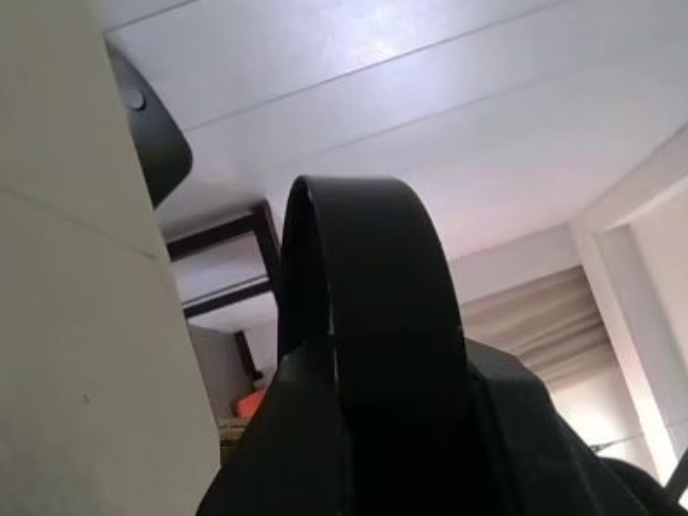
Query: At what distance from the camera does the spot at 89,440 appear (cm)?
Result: 38.4 centimetres
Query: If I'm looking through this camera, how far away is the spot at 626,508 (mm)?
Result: 64 millimetres
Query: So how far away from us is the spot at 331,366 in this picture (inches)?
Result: 3.1 inches
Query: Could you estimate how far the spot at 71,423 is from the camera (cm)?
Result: 36.9 centimetres
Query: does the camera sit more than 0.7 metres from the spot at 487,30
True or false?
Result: true
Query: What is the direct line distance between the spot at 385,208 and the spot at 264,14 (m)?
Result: 1.000 metres
